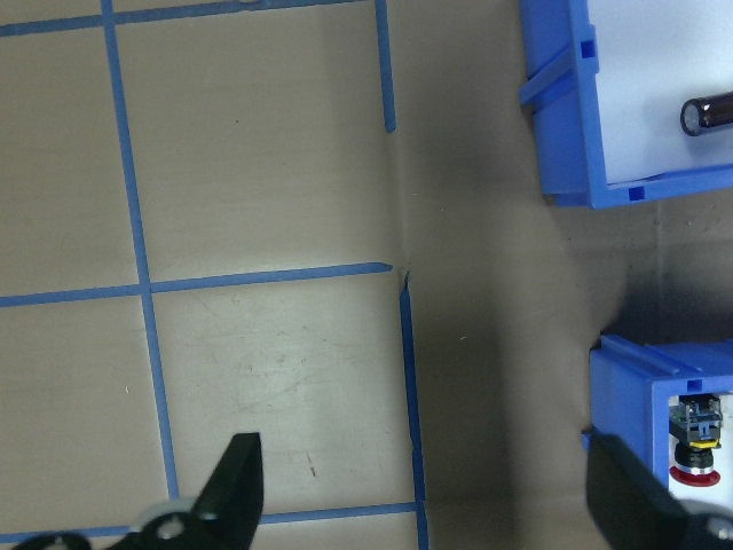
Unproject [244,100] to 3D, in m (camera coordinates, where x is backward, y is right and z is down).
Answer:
(-0.472, -0.113, -0.156)

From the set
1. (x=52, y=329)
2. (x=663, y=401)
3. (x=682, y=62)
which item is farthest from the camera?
(x=52, y=329)

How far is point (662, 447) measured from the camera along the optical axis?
0.38 meters

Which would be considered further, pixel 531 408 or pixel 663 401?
pixel 531 408

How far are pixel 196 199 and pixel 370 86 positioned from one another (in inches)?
7.37

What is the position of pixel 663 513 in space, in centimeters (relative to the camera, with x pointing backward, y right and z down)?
(-10.3, 5.7, 4.6)

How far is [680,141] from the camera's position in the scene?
453mm

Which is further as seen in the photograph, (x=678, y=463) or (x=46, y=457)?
(x=46, y=457)

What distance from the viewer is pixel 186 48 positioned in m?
0.47

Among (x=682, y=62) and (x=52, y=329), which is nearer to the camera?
(x=682, y=62)

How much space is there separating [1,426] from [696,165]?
2.245 ft

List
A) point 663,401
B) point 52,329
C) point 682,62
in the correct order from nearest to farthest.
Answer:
point 663,401 → point 682,62 → point 52,329

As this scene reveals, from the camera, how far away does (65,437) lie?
1.680ft

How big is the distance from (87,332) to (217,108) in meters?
0.24

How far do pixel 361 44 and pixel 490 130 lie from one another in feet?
0.45

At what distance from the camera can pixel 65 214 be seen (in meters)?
0.49

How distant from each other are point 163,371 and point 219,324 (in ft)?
0.23

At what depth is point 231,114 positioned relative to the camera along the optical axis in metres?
0.47

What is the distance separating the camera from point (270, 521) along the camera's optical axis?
52.1 cm

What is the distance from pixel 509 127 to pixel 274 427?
13.94 inches

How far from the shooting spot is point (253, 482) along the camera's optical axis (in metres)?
0.14

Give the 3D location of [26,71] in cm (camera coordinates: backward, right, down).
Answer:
(-47.0, -30.7, -18.2)

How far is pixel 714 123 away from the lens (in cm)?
41.8
